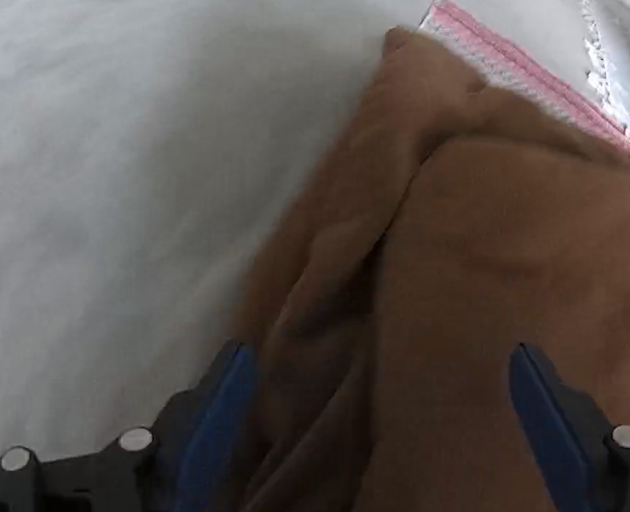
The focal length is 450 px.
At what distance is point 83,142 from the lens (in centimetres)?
20.2

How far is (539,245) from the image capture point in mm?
156

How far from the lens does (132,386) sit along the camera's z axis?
0.552ft

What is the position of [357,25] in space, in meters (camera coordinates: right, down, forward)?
(0.030, -0.186, 0.324)

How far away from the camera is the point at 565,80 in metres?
0.45

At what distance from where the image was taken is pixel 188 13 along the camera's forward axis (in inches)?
10.36

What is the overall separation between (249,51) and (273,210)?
120 mm

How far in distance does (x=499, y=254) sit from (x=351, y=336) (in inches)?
2.44

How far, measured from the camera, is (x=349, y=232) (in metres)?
0.16

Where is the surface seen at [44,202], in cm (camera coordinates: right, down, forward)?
(-13.0, -2.3, 18.3)

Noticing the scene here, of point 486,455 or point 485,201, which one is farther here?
point 485,201

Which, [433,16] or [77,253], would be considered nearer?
[77,253]

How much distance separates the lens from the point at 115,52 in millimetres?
229

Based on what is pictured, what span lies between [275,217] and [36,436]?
0.15 meters

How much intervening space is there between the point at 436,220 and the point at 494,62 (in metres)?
0.32

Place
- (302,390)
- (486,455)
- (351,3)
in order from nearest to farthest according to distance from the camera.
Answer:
(486,455)
(302,390)
(351,3)

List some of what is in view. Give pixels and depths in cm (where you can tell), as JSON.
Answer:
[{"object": "grey bed cover", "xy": [70, 142], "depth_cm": 20.0}, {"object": "brown coat", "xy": [469, 331]}]

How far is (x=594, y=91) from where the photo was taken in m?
0.47
